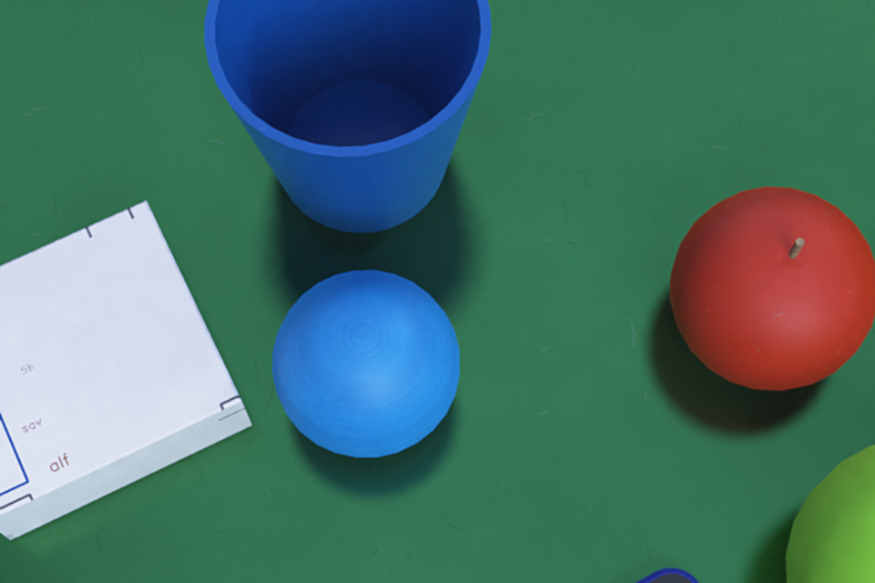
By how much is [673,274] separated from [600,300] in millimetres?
37

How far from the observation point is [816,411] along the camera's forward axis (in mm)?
501

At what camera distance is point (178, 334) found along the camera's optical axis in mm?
479

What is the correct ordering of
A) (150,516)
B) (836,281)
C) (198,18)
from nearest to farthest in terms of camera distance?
(836,281)
(150,516)
(198,18)

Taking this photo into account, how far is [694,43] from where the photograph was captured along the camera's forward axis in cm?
54.6

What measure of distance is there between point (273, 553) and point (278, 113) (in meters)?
0.14

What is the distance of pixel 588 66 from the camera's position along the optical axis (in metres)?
0.54

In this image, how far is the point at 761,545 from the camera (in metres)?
0.49

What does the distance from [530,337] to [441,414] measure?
55mm

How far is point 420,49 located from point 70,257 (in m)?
0.13

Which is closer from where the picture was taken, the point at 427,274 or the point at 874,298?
the point at 874,298

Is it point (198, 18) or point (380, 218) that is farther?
point (198, 18)

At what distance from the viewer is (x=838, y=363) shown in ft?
1.54

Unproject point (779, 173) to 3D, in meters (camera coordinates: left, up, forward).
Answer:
(-0.115, 0.040, 0.529)

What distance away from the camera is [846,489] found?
0.43m

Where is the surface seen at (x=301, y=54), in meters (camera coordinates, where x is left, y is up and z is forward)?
(0.044, 0.077, 0.513)

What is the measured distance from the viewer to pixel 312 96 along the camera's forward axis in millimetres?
534
